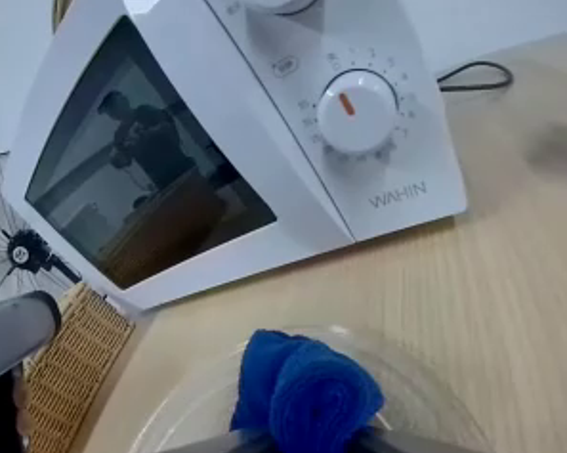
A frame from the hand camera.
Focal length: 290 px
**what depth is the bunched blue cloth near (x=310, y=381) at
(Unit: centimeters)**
8.7

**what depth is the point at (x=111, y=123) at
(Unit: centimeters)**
20.4

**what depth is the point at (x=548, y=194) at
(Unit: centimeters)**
15.5

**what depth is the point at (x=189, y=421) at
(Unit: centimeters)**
17.7

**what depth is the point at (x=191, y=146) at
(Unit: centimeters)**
19.8

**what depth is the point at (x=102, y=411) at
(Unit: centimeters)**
26.6

